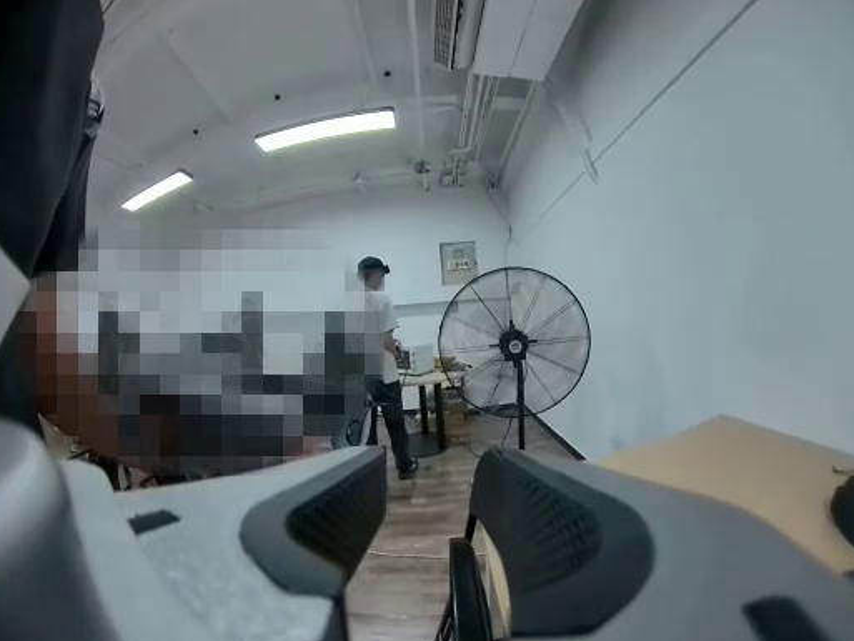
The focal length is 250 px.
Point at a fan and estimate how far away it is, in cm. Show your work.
Pixel: (513, 330)
Endpoints: (465, 400), (564, 286)
Size in the image = sqrt((564 - 465)^2 + (400 - 286)^2) = 151 px
Physical size ≈ 80.5 cm
Depth = focal length * physical size / size in the image = 250 * 80.5 / 151 = 133.3 cm
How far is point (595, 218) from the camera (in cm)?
146.6
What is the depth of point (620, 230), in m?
1.252
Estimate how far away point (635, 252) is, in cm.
116.3
